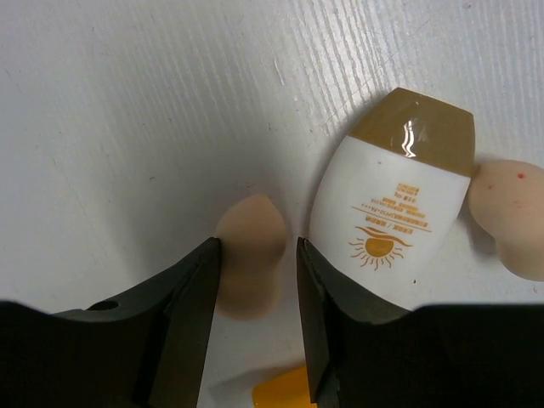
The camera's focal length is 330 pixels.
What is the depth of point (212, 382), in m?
0.195
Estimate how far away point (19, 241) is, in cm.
17.4
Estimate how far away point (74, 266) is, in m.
0.177
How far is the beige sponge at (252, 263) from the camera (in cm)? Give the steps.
Physical size ≈ 6.5 cm
Opposite edges: (250, 196), (254, 318)
Size in pixels = √((254 - 250)² + (318 - 196)²) = 122 px
Distance = focal length · physical size / size in pixels = 330 · 6.5 / 122 = 17.6 cm
